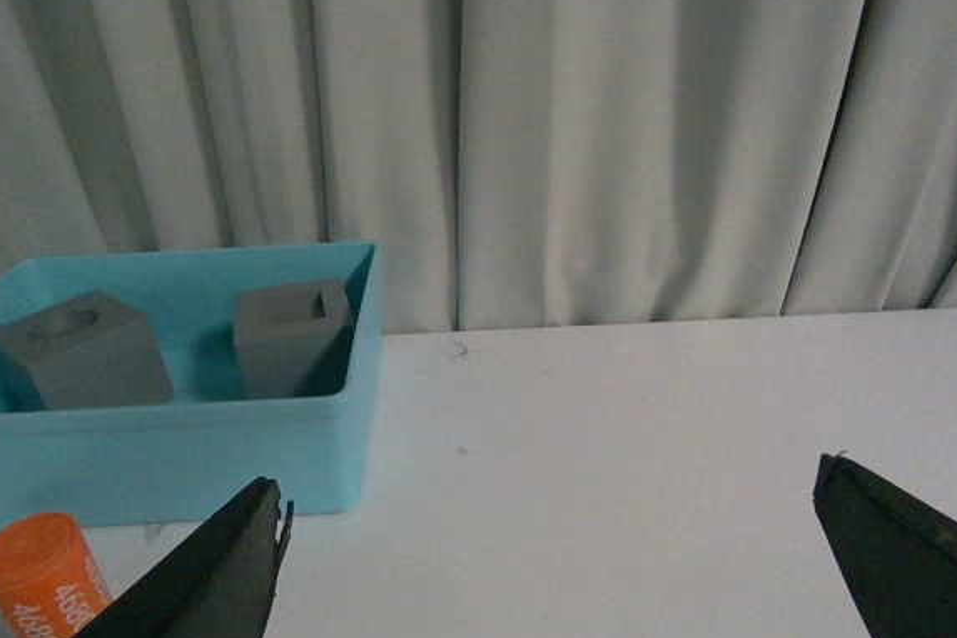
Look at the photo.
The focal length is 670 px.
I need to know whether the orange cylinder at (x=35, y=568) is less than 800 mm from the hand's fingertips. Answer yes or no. Yes
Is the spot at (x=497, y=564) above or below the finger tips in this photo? Below
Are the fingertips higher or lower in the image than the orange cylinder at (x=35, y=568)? Higher
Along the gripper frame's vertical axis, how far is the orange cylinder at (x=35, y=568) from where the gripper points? Down 188 mm
